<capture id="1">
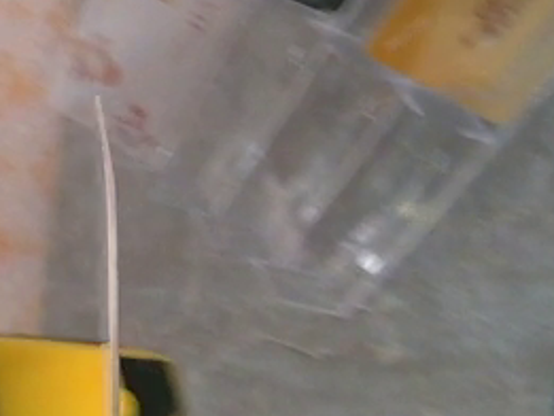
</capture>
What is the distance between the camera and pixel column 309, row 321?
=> around 372 millimeters
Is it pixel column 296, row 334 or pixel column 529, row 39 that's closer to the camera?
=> pixel column 529, row 39
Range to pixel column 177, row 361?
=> around 463 millimeters
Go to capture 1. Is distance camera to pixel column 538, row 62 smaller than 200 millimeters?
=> no
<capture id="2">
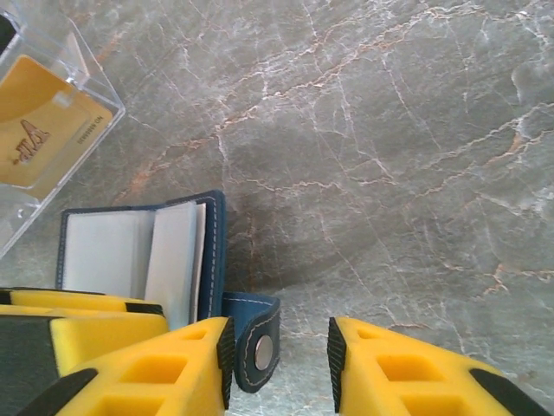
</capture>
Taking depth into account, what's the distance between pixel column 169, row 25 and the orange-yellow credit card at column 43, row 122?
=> around 98 millimeters
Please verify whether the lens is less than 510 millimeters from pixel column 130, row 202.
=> yes
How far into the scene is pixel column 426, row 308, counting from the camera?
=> around 138 millimeters
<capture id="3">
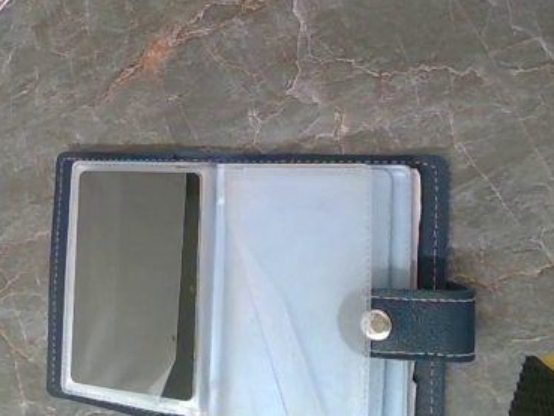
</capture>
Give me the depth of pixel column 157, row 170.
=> around 227 millimeters
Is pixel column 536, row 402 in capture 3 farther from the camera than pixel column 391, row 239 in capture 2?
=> no
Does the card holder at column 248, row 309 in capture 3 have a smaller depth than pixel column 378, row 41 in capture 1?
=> yes
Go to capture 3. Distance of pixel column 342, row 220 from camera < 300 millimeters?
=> yes
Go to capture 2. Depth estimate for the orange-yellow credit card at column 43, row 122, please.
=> around 207 millimeters
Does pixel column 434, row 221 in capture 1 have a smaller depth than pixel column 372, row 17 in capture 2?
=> no
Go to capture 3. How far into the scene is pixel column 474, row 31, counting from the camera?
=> around 197 millimeters
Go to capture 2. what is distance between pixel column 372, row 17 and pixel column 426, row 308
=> around 133 millimeters
